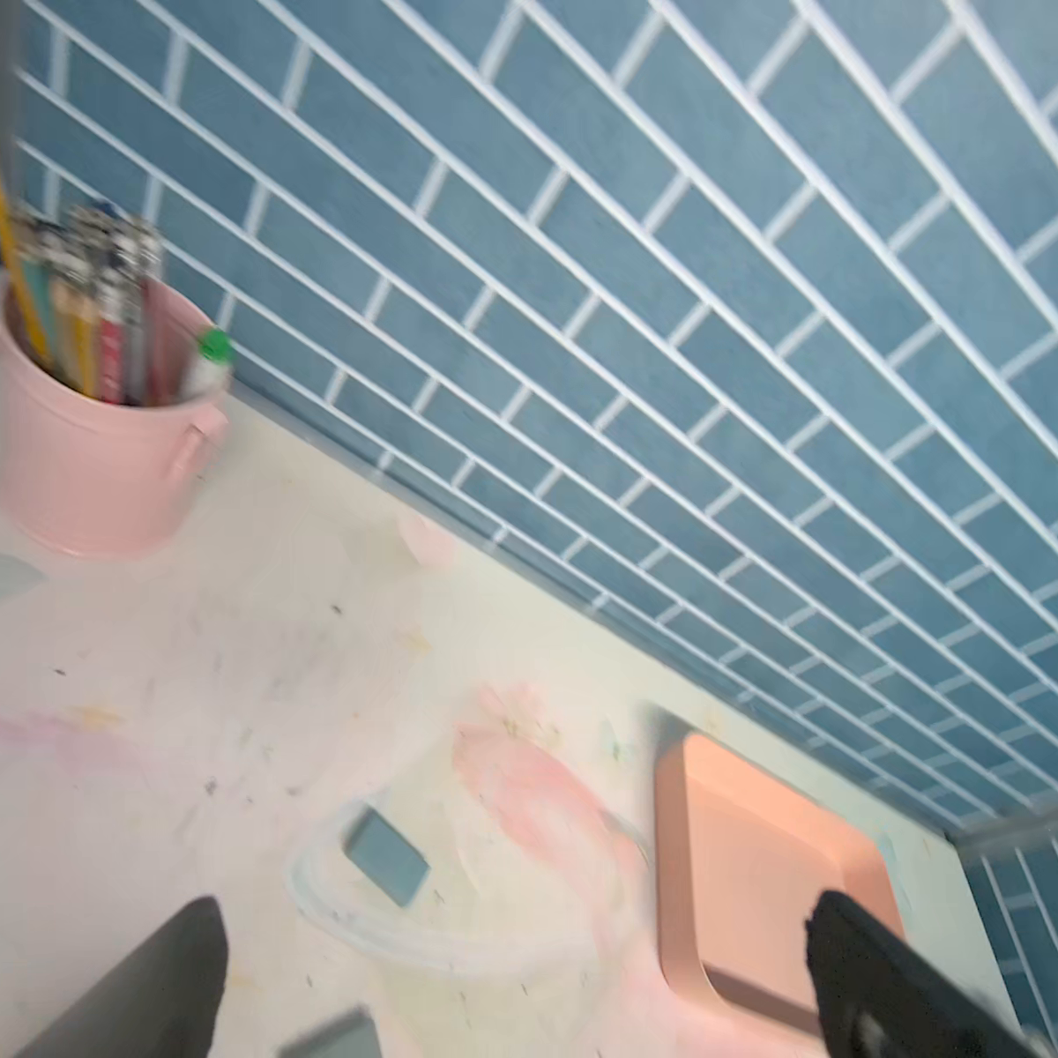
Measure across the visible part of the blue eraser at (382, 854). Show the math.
Actual size ≈ 5.1 cm
Edges: (353, 826), (418, 888)
Apparent size = √((418 − 353)² + (888 − 826)²) = 90 px
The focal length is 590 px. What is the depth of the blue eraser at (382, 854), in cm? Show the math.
Depth = focal length × actual size ÷ apparent size = 590 × 5.1 ÷ 90 = 33.4 cm
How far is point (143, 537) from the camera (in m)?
0.341
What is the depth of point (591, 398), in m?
0.471
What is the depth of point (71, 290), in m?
0.213
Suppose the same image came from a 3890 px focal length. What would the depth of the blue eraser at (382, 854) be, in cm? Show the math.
Depth = focal length × actual size ÷ apparent size = 3890 × 5.1 ÷ 90 = 220.4 cm
